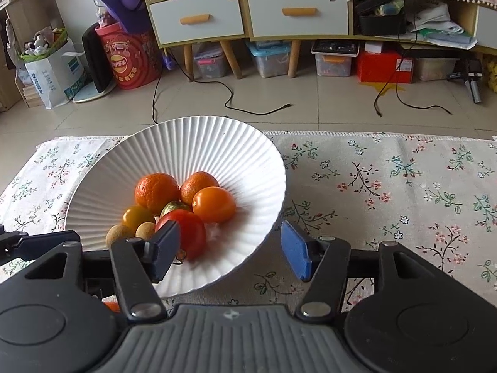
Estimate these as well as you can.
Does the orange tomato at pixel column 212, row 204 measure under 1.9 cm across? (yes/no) no
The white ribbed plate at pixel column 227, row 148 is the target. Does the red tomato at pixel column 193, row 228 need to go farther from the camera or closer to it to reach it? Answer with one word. farther
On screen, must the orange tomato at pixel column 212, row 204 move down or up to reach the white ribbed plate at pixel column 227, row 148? up
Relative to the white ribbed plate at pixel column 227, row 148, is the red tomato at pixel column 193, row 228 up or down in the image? down
